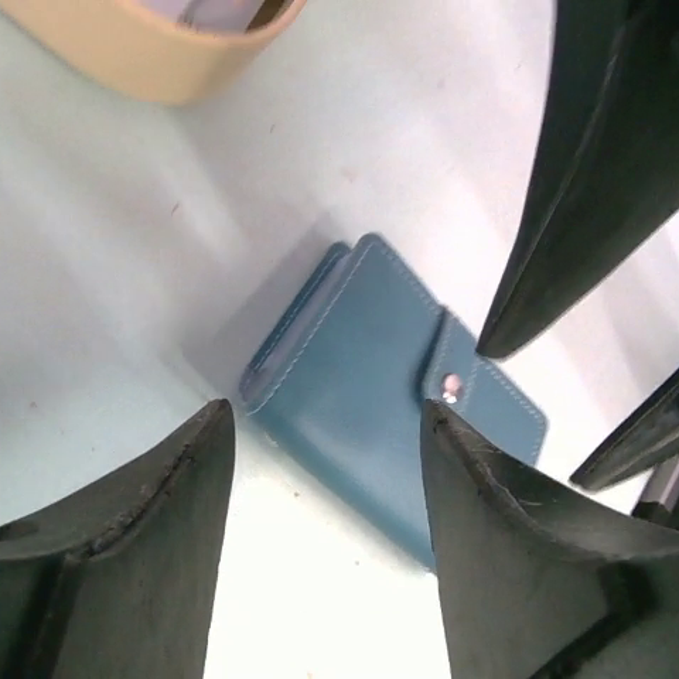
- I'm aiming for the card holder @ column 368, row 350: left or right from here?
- Right, as far as I can tell.
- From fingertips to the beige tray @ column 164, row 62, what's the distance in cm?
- Something like 9.8 centimetres.
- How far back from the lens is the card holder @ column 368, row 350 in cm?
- Close to 18.9 centimetres.
